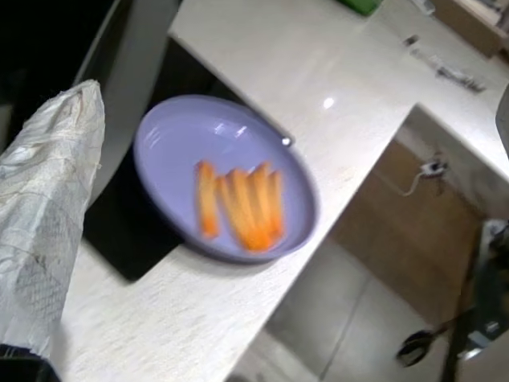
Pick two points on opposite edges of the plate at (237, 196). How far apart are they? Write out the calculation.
Real size ≈ 19.2 cm
Opposite edges: (167, 99), (280, 256)
Size in pixels = sqrt((280 - 167)^2 + (256 - 99)^2) = 193 px
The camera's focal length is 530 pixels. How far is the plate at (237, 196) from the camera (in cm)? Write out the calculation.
Depth = focal length * real size / size in pixels = 530 * 19.2 / 193 = 52.7 cm
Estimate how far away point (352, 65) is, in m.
0.931
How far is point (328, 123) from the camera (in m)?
0.736
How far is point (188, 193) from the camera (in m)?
0.486
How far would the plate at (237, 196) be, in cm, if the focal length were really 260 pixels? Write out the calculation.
Depth = focal length * real size / size in pixels = 260 * 19.2 / 193 = 25.9 cm
